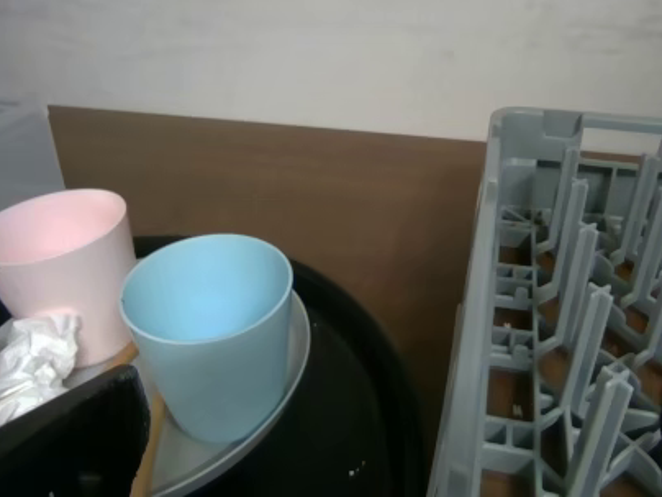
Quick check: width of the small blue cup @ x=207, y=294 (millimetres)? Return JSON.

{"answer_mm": 66}

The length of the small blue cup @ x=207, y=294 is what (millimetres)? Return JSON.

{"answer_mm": 97}

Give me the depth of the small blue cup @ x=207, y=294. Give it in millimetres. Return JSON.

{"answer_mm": 278}

